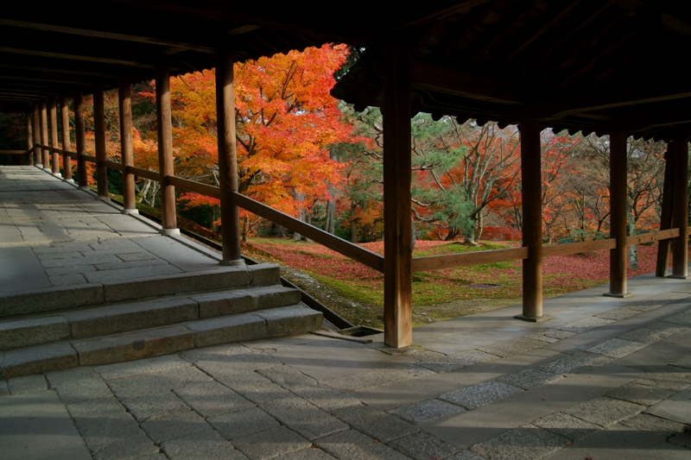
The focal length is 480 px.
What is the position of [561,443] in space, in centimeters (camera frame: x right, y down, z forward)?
(128, 126, 284)

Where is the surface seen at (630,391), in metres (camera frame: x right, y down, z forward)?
(2.16, 1.22, 3.63)

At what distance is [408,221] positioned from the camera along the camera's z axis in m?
4.73

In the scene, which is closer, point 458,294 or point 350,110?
point 458,294

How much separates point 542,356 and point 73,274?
16.1 feet

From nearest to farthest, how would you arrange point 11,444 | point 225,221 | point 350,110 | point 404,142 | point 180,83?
point 11,444, point 404,142, point 225,221, point 180,83, point 350,110

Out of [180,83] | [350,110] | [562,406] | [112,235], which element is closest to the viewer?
[562,406]

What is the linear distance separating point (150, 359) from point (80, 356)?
54 cm

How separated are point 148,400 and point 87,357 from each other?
36.9 inches

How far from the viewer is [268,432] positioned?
2922 mm

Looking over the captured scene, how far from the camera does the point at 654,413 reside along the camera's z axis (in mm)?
3232

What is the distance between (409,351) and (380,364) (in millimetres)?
528

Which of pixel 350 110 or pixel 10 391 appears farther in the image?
pixel 350 110

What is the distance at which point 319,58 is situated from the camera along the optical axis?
10.5 meters

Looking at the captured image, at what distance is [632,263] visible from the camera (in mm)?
14938

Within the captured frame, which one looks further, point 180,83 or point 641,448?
point 180,83

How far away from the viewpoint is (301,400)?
3.40 meters

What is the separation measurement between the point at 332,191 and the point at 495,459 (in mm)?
17606

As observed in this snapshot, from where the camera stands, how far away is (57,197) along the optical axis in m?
10.9

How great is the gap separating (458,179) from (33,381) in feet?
55.9

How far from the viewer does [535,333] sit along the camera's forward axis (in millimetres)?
5496

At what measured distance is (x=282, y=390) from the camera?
356 centimetres

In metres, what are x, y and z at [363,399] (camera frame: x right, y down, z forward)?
(0.13, 1.23, 3.47)
